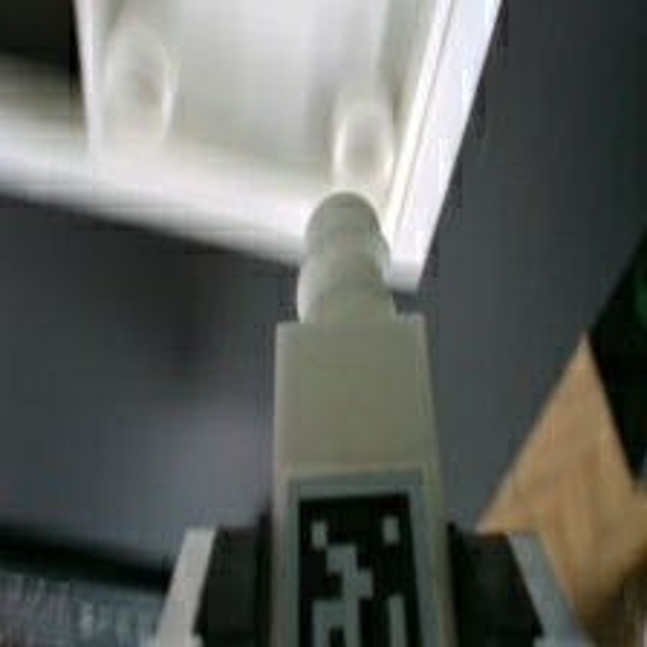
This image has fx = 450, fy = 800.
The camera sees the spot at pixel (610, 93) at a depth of 26.1 centimetres.
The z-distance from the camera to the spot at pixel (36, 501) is 41.8 centimetres.
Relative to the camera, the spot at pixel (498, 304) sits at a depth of 32.8 centimetres.
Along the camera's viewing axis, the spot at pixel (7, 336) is 32.8 centimetres out.
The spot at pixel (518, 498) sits 169.3 centimetres from the camera.
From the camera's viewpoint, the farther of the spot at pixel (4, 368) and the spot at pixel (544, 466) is the spot at pixel (544, 466).
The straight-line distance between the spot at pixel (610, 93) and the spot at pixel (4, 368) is 42.3 centimetres.
